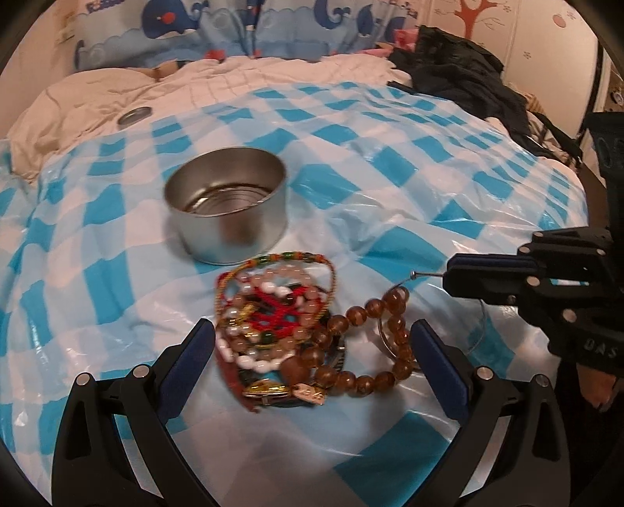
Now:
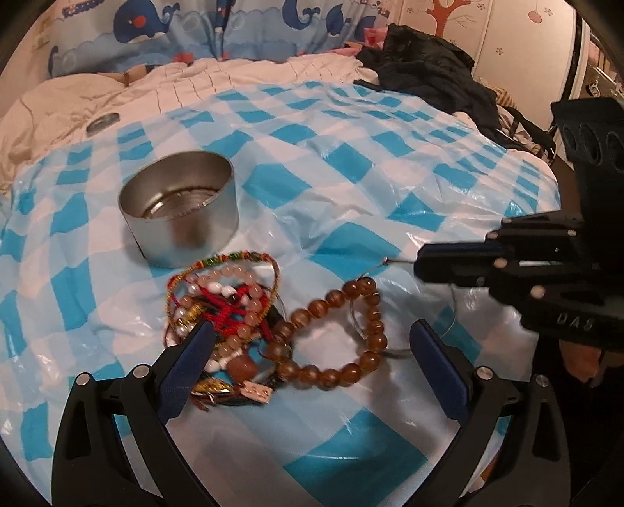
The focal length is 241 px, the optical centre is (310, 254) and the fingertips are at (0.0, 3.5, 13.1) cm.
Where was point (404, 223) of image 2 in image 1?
[447, 229]
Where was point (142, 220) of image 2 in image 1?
[190, 214]
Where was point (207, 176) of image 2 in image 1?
[255, 173]
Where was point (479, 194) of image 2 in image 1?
[514, 203]
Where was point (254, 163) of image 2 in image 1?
[301, 163]
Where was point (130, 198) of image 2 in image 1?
[175, 191]
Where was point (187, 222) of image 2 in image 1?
[237, 219]
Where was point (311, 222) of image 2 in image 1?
[360, 225]
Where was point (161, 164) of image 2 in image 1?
[208, 159]
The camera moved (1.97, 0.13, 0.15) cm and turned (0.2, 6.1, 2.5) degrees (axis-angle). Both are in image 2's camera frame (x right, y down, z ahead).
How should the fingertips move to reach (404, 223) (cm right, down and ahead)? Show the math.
Match in image 1: (447, 229)
Lens distortion: too large to triangulate
Depth by eye: about 21.3 cm
Right of the camera: about 8.8 cm
Down from the camera: about -2.9 cm
Offset = (right, down, depth) - fingertips = (8.8, -2.9, 21.3) - (0.0, 3.5, 13.1) = (8.8, -6.4, 8.2) cm
Between the fingers? no
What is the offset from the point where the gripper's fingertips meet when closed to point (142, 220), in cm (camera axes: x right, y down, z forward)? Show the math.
Match in image 1: (190, 214)
Lens distortion: too large to triangulate
Depth by eye: about 12.7 cm
Right of the camera: about -10.9 cm
Down from the camera: about -2.2 cm
Offset = (right, down, depth) - fingertips = (-10.9, -2.2, 12.7) - (0.0, 3.5, 13.1) = (-10.9, -5.7, -0.4) cm
Between the fingers? no
